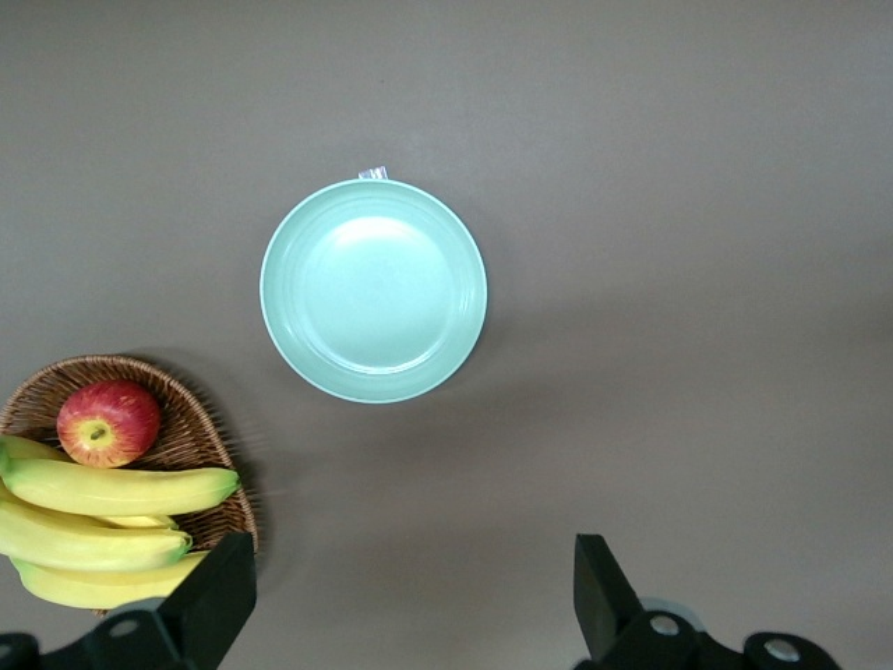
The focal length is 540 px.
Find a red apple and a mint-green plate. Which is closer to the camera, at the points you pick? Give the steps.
Red apple: pixel (106, 423), depth: about 44.5 cm
Mint-green plate: pixel (373, 292), depth: about 49.0 cm
Comparison: 44.5 < 49.0
Answer: red apple
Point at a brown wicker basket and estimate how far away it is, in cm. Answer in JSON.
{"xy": [197, 420], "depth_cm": 49.3}
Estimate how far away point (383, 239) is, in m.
0.48
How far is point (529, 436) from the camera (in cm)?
52.4
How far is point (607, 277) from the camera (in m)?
0.50
